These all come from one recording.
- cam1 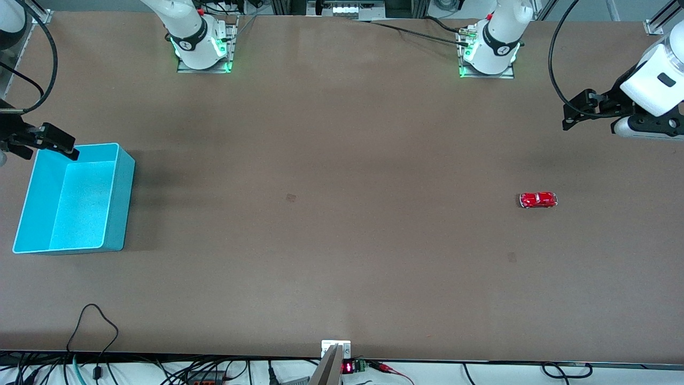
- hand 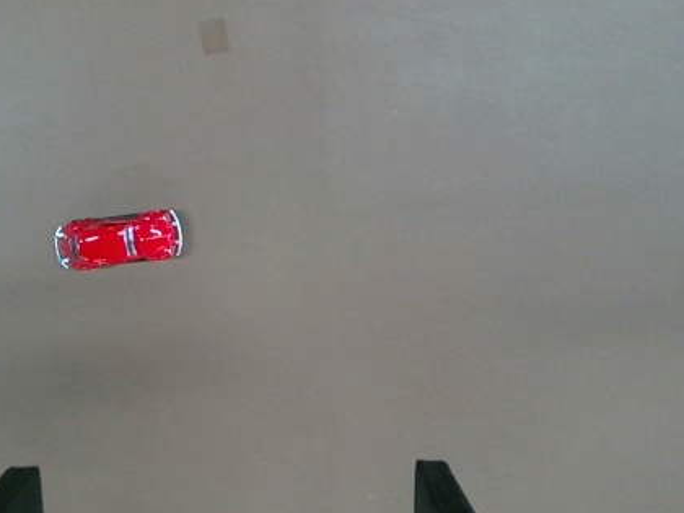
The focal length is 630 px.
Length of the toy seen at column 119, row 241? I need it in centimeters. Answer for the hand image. 11.9cm
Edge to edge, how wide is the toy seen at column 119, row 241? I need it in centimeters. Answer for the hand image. 4.3cm
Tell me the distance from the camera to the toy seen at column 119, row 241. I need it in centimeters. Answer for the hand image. 56.9cm
